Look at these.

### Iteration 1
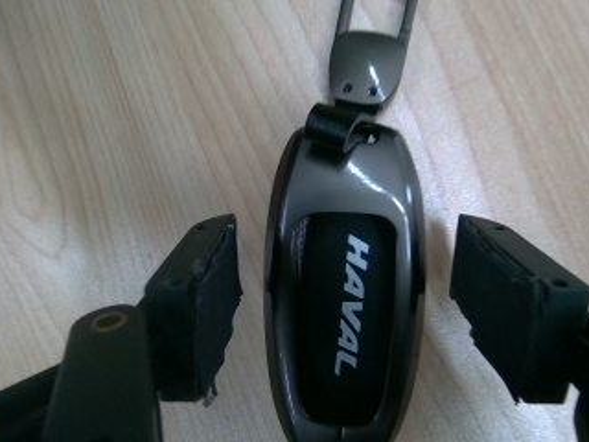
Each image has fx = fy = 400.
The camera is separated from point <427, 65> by 12 centimetres.

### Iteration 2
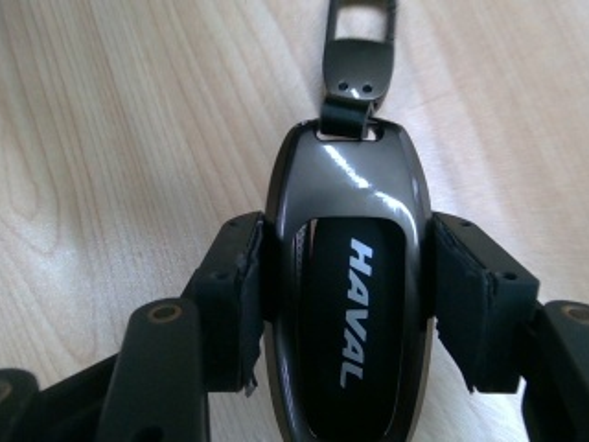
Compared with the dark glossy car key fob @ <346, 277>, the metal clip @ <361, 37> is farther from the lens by 4 centimetres.
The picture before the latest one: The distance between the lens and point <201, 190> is 12 centimetres.
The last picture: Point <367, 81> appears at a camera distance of 12 centimetres.
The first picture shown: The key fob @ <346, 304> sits 10 centimetres from the camera.
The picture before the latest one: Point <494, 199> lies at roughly 11 centimetres from the camera.
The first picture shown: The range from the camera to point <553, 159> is 11 centimetres.
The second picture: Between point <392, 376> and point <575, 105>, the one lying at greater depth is point <575, 105>.
